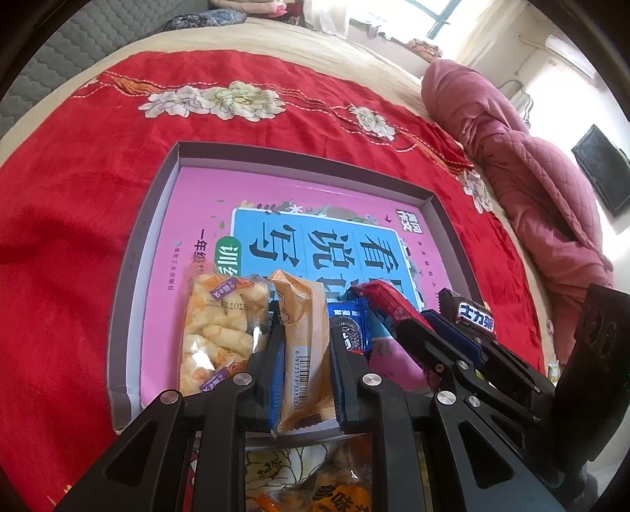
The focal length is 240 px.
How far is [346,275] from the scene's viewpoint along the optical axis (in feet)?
0.649

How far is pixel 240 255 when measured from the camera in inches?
6.89

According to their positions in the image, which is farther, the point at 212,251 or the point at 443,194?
the point at 443,194

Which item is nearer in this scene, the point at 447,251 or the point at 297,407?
the point at 297,407

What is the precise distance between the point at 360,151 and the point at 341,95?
0.196 metres

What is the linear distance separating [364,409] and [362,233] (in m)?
0.182

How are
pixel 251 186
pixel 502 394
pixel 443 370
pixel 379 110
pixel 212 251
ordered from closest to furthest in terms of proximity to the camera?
pixel 502 394, pixel 443 370, pixel 212 251, pixel 251 186, pixel 379 110

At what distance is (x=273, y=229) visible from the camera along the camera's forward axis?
0.645ft

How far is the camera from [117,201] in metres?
0.146

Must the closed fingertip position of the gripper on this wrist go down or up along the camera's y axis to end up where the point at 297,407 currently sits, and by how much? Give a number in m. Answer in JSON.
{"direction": "down", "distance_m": 0.025}

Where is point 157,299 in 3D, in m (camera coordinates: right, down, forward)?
(-0.100, 0.019, 0.136)

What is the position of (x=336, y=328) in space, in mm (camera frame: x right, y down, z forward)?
(12, 28, 114)

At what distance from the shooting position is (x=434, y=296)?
0.223 meters

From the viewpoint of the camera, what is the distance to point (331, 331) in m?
0.112

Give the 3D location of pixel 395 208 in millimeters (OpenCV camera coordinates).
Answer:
(101, -73, 269)

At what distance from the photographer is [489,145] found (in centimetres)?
49.5

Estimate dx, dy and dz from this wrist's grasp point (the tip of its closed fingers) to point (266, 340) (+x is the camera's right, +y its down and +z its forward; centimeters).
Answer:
(-2.2, 0.2, -0.8)

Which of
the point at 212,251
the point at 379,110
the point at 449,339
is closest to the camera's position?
the point at 449,339

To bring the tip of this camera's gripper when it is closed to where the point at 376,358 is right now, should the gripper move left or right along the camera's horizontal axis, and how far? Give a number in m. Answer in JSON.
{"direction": "right", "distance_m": 0.050}

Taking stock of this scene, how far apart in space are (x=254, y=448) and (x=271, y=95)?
1.335 feet

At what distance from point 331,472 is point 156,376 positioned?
12.2 cm

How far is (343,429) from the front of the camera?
2.61 inches

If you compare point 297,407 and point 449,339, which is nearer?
point 297,407

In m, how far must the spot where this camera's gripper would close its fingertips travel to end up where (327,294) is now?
0.056

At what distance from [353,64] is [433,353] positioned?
0.945 metres

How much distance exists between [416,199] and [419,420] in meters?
0.276

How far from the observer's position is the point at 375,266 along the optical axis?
21.5cm
